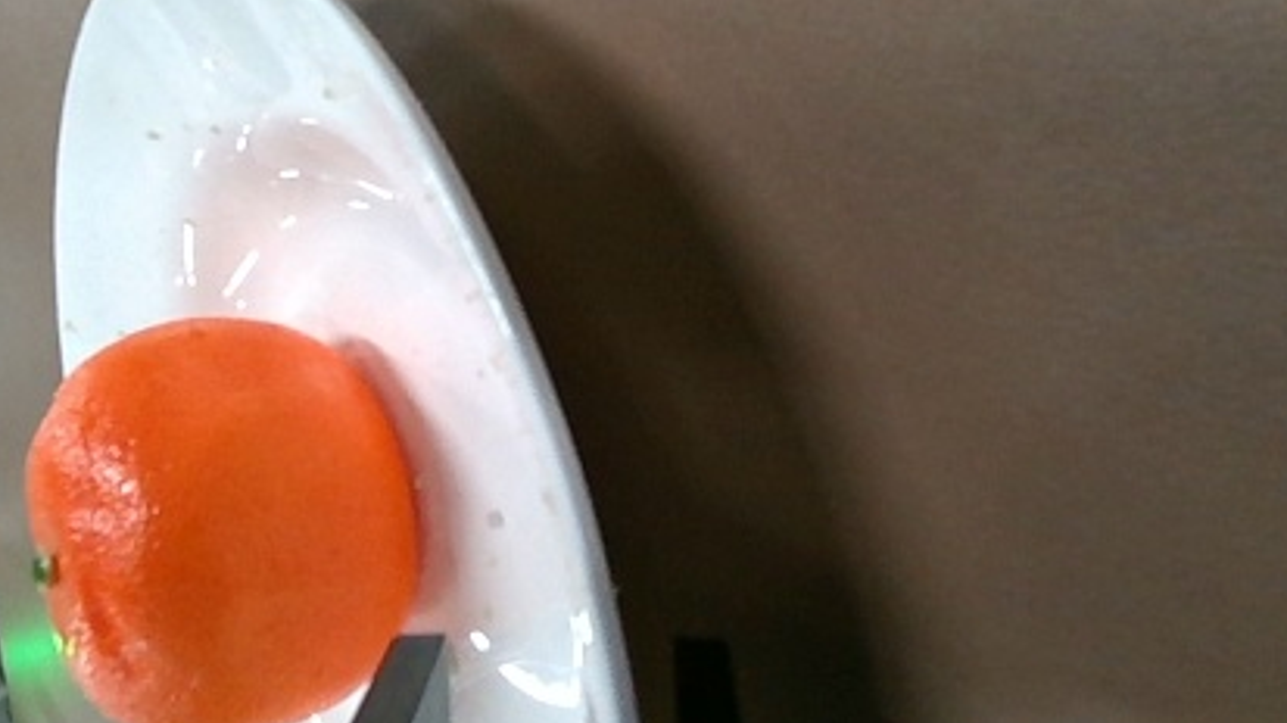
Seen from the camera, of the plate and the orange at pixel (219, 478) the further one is the plate.
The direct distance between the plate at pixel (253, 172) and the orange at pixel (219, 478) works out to 68mm.
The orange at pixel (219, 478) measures 63mm across.
